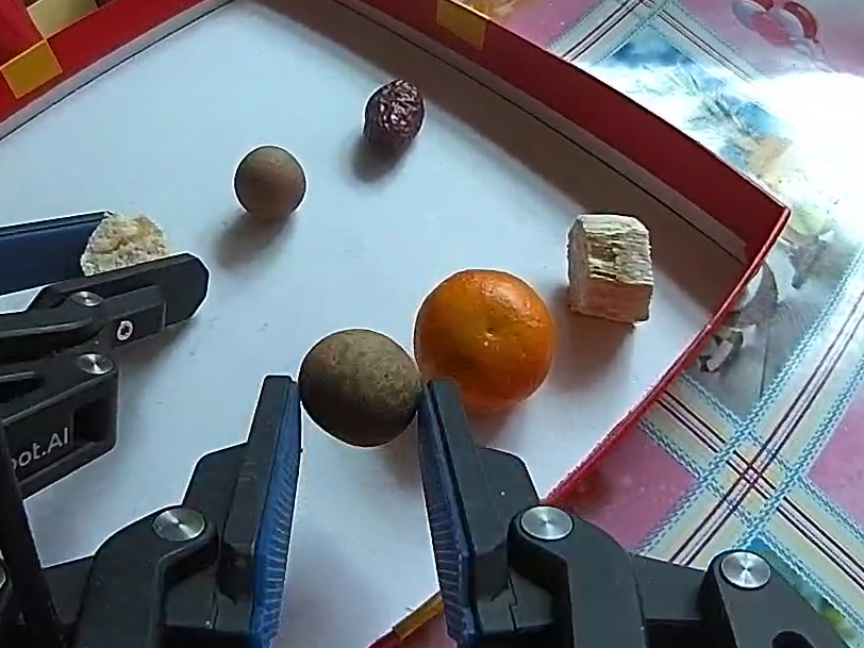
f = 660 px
In camera coordinates, the desk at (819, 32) has a depth of 23.6 centimeters.
The brown ball has a width of 2.4 centimeters.
Straight-line distance, the desk to the brown ball at (359, 386): 27.5 centimeters.
